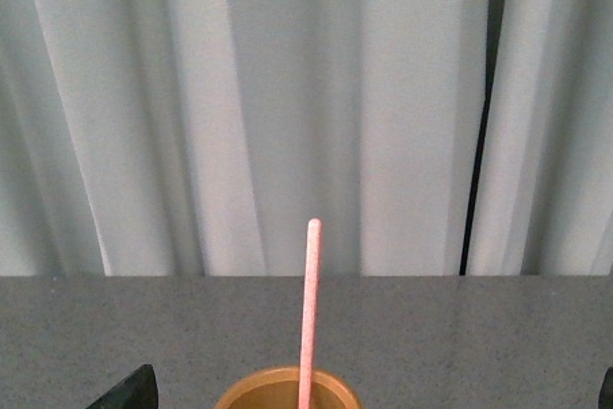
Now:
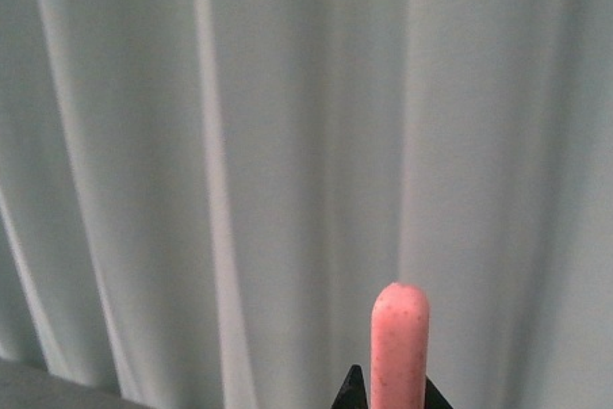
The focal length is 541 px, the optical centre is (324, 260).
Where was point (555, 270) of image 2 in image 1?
[177, 57]
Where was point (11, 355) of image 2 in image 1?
out of view
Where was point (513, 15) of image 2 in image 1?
out of view
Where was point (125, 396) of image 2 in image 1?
out of view
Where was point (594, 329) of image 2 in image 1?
[207, 96]
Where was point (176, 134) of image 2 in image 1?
out of view
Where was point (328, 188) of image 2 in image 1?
out of view
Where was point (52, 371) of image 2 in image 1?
out of view
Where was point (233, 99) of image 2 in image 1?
out of view
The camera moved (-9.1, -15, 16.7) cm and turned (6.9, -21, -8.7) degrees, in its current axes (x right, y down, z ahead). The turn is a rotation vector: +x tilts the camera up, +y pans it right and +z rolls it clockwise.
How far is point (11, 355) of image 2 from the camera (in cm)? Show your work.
Match in image 1: out of view, so can't triangulate
Depth ≈ 76.5 cm
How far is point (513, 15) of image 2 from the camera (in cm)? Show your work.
Match in image 1: out of view, so can't triangulate
Depth ≈ 33.6 cm
